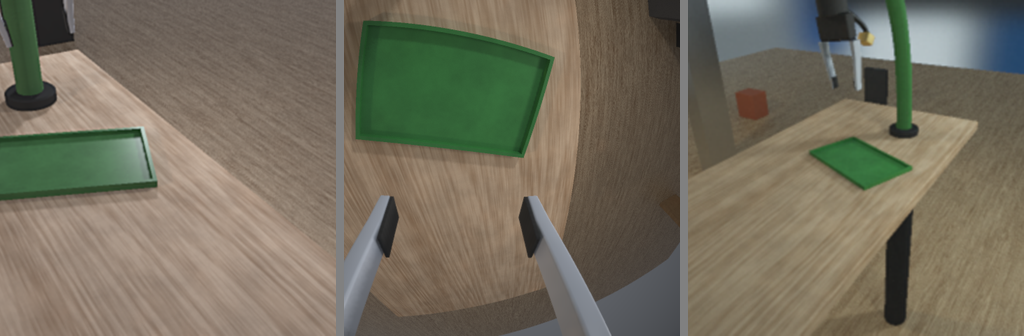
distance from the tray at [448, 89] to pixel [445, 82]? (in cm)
0.9 centimeters
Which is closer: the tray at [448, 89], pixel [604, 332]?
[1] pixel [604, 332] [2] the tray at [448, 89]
[1] pixel [604, 332]
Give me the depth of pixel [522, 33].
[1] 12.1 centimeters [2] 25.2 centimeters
[2] 25.2 centimeters
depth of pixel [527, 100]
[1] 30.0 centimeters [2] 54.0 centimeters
[1] 30.0 centimeters
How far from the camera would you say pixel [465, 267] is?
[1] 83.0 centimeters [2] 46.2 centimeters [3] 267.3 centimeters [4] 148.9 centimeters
[2] 46.2 centimeters
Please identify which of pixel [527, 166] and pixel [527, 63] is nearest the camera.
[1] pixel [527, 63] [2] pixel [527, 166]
[1] pixel [527, 63]
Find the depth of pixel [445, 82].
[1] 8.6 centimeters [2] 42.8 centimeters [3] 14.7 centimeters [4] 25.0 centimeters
[4] 25.0 centimeters
